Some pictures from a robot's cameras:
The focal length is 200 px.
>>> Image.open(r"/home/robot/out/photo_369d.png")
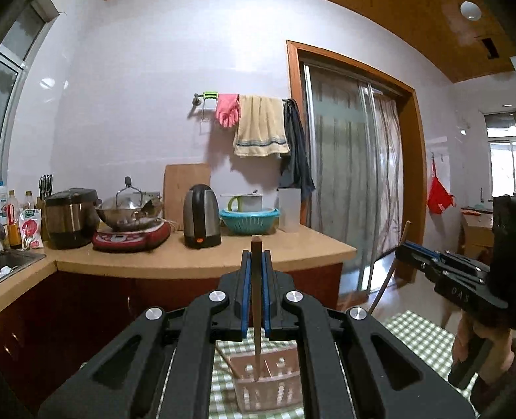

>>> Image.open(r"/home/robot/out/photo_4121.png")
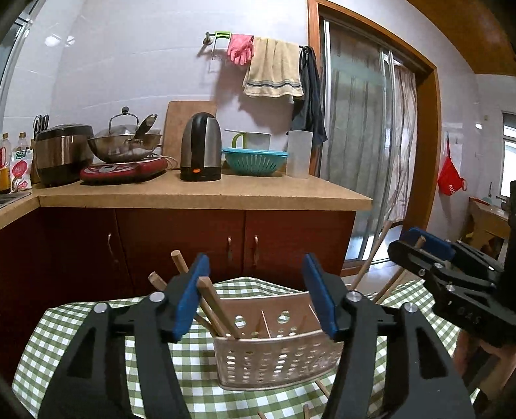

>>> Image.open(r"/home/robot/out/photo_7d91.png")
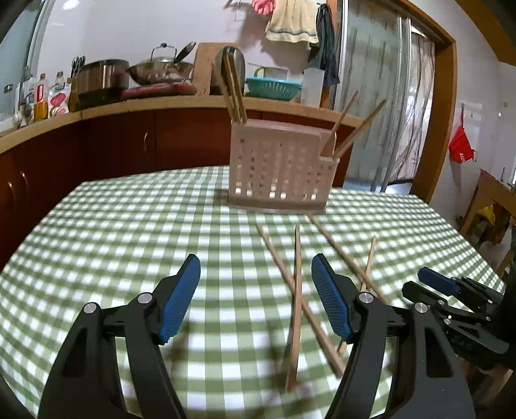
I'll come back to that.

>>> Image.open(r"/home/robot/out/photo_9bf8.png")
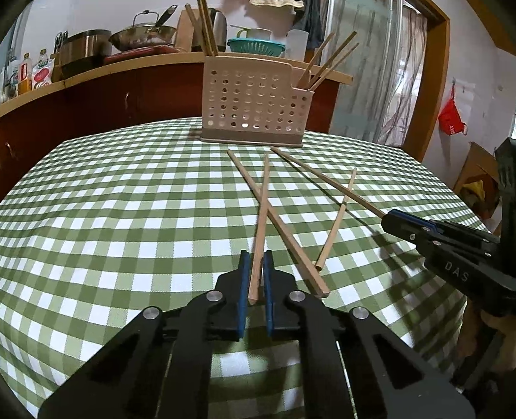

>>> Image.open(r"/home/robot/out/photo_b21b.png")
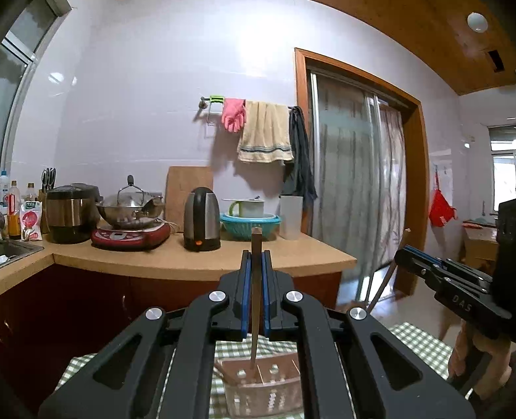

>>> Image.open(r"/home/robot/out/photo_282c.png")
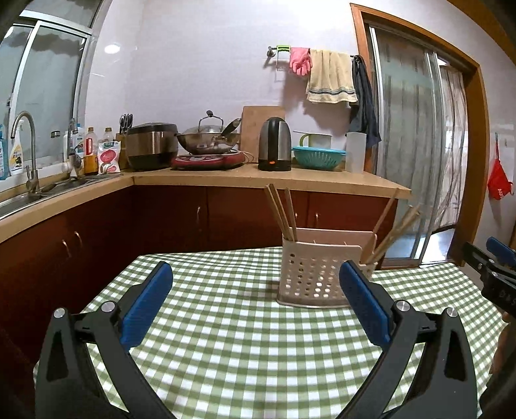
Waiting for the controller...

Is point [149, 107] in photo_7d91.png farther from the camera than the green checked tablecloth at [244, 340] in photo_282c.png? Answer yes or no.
Yes
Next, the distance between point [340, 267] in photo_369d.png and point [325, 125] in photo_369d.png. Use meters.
1.234 m
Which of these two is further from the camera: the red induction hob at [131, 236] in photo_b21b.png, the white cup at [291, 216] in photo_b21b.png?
The white cup
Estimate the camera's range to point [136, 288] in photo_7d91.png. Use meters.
0.179 m
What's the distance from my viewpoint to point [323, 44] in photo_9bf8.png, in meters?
0.267 m
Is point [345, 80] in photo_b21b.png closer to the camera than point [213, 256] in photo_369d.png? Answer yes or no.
No
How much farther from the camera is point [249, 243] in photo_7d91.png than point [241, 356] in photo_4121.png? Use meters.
0.104 m
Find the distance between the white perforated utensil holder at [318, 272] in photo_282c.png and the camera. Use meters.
0.330 m
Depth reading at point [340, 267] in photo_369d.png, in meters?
0.691 m
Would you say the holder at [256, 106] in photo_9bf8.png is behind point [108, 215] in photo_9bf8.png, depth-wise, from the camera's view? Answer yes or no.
Yes
